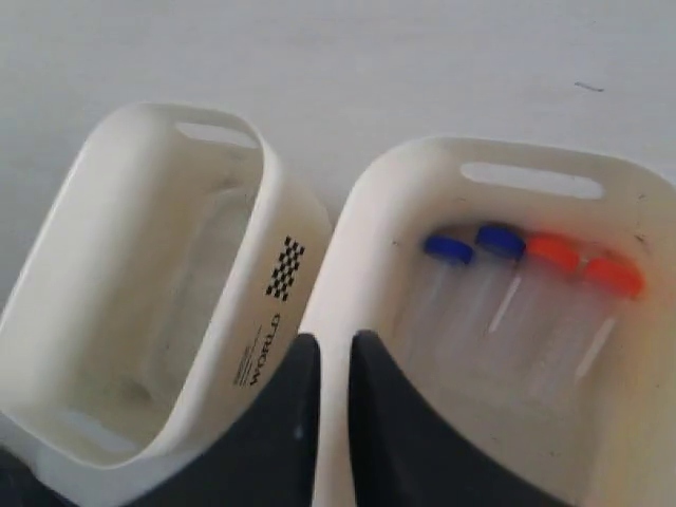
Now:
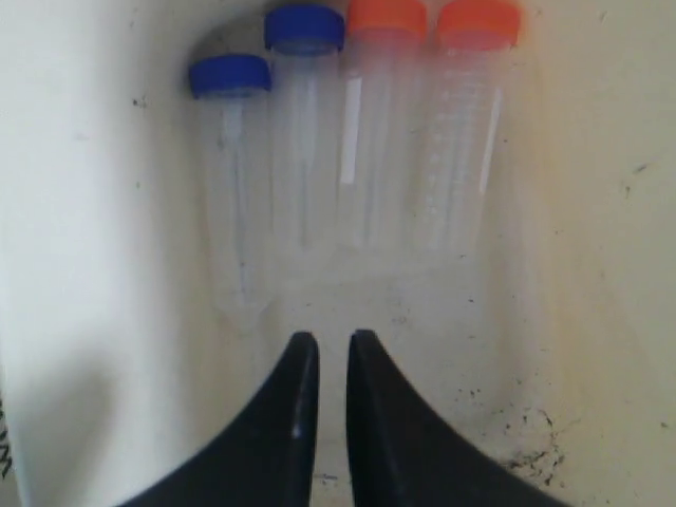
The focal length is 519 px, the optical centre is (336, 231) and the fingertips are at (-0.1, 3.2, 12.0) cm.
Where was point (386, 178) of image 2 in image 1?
[516, 340]
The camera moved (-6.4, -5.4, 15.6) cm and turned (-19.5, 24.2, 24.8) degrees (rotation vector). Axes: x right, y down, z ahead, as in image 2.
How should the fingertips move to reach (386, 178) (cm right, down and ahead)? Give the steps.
Same point in image 1: (516, 340)
Lens distortion: small
Without the rotation = (516, 340) rotated by (19.5, -24.2, -24.8) degrees = (284, 128)
Disparity in x = 284 - 386 = -102 px
Pixels from centre = 284 - 336 = -52 px
Depth = (focal length × move right - pixels from centre × move ahead) / disparity = (519 × (-6.4) - (-52) × 15.6) / (-102) = (-3321.6 - (-811.2)) / (-102) = -2510.4 / (-102) = 24.6 cm
Right of the camera = (x - centre x) × depth / focal length = (386 - 336) × 24.6 / 519 = 2.4 cm
Down from the camera = (y - centre y) × depth / focal length = (178 - 231) × 24.6 / 519 = -2.5 cm
Offset = (right, down, depth) - fingertips = (2.4, -2.5, 24.6) - (-0.1, 3.2, 12.0) = (2.5, -5.7, 12.6) cm
Is that point where the fingertips would close? no
